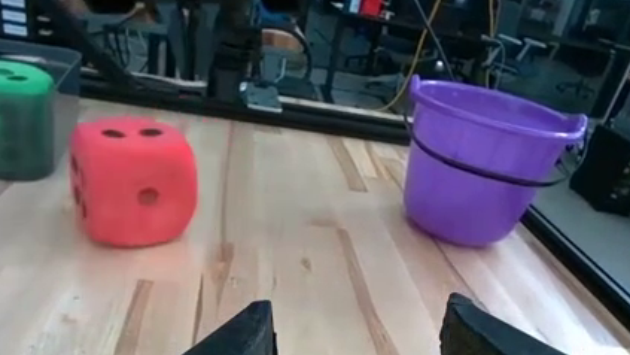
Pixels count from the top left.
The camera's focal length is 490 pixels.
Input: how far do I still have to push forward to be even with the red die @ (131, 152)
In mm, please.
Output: 249 mm in the pointing direction.
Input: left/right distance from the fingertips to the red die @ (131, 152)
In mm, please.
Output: For the red die @ (131, 152): 143 mm left.
